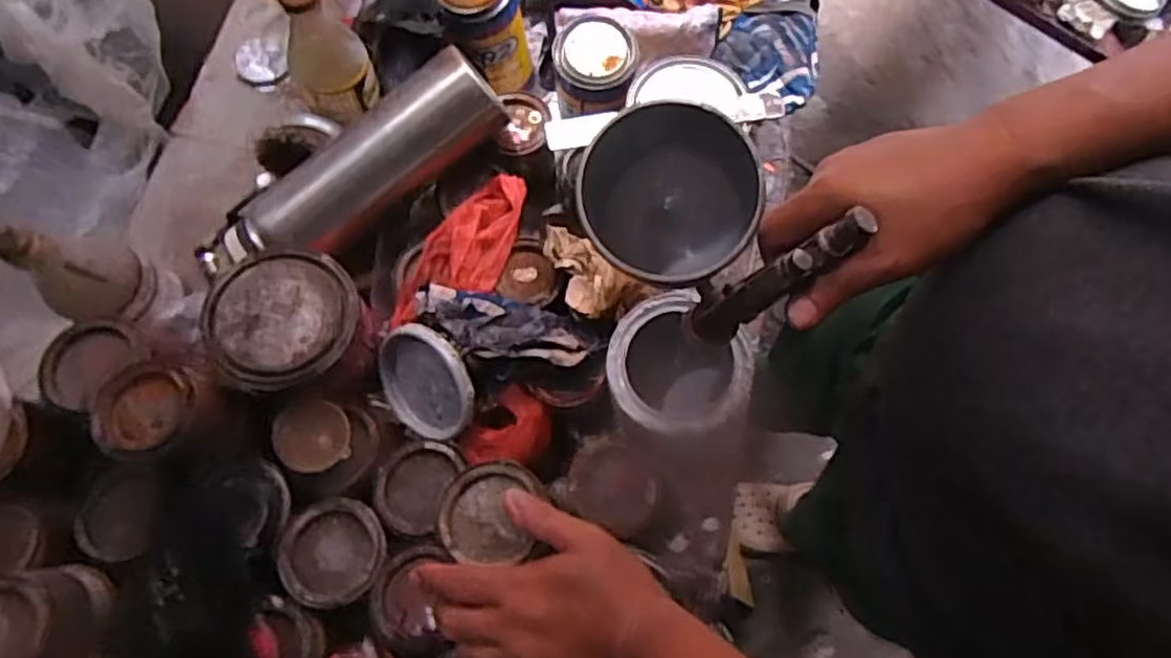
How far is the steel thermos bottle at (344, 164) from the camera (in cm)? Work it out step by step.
Endpoints: (208, 277), (478, 71)
True span ~ 28.2 cm
Span in pixels = sqrt((478 - 208)**2 + (277 - 71)**2) = 340 px
Focal length ~ 730 px
Depth = focal length * true span / span in pixels = 730 * 28.2 / 340 = 60.5 cm
